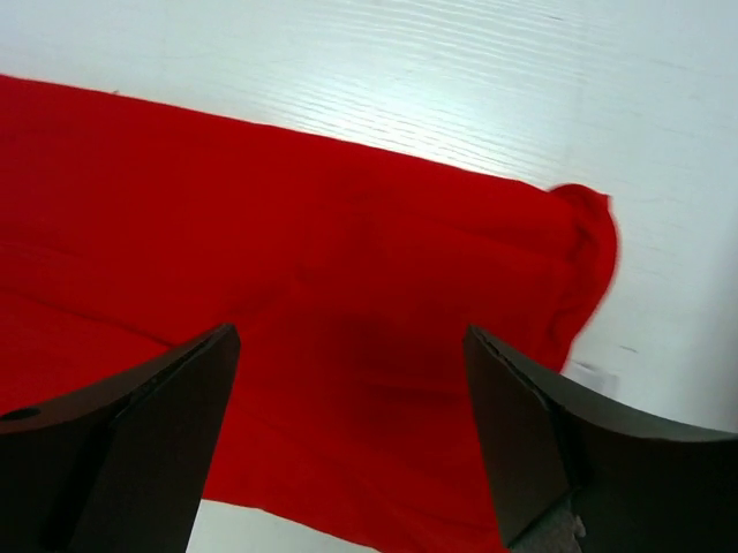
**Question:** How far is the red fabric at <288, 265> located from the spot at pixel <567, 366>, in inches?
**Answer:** 7.1 in

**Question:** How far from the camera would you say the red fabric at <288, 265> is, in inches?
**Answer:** 10.9 in

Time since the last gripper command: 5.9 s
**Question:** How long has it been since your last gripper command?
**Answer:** 5.9 seconds

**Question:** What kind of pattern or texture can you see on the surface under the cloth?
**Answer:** The surface has a faint pattern of fine lines, like a light wood grain.

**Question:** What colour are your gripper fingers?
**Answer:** My gripper fingers are black.

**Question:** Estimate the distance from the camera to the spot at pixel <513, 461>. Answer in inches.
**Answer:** 3.9 in

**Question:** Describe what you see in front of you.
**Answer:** A piece of red fabric is spread over a pale surface, with some creases and a curled corner on the right. My two dark gripper fingers reach in from the lower left and lower right. Light reflects off the surface near the top.

